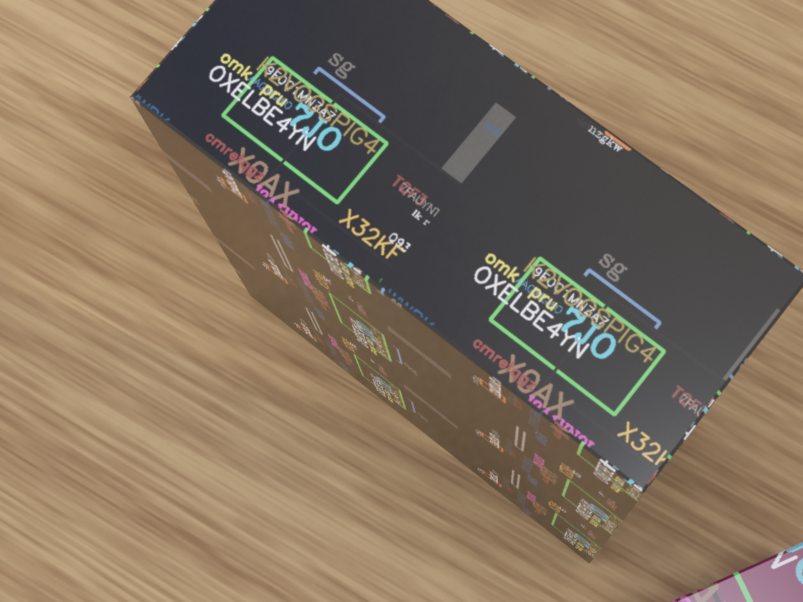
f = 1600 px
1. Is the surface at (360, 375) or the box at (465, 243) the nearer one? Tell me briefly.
That would be the box at (465, 243).
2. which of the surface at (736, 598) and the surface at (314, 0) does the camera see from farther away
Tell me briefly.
The farther one is the surface at (736, 598).
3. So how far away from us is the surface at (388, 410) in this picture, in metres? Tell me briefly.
About 0.559 m.
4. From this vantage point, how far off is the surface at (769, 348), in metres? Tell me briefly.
About 0.557 m from the camera.
